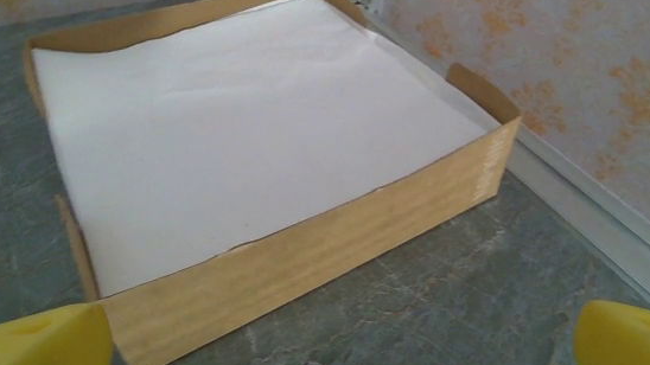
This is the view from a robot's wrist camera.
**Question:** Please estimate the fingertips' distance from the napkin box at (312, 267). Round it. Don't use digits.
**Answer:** eleven centimetres

